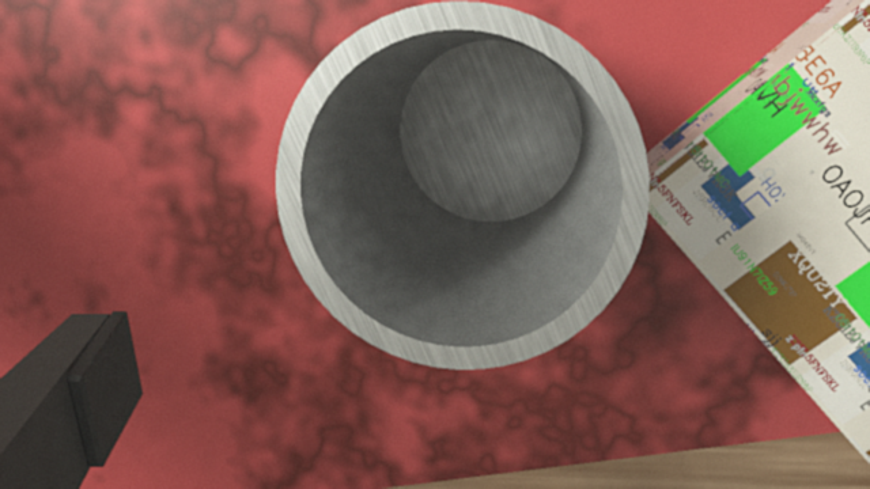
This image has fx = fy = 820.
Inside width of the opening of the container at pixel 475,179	0.05 metres
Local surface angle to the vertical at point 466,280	3 deg
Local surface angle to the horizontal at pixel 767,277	0 deg
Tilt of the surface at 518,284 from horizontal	87 deg
